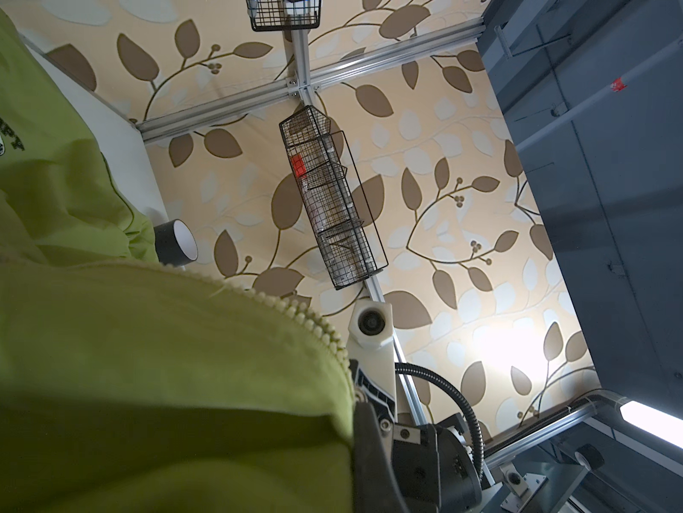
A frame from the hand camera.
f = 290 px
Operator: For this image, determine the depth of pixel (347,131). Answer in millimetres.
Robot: about 775 mm
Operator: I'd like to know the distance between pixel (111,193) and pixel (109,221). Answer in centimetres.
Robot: about 3.2 cm
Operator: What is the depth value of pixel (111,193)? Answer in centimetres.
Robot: about 34.2 cm
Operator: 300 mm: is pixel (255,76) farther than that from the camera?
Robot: yes
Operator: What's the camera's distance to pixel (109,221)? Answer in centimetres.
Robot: about 33.5 cm
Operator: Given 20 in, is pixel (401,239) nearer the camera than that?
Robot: no
